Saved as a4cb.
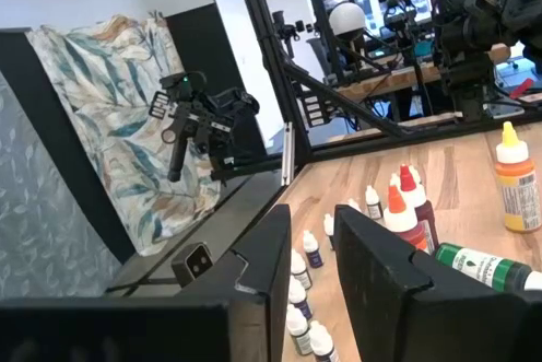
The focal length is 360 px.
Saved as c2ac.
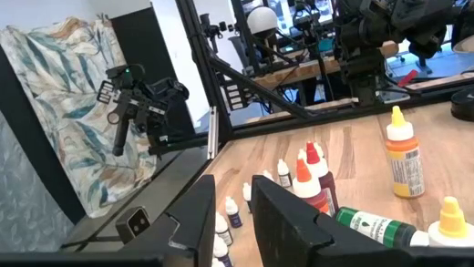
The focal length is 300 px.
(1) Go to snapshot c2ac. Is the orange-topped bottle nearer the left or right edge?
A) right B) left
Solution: A
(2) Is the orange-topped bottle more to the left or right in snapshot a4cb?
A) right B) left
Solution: A
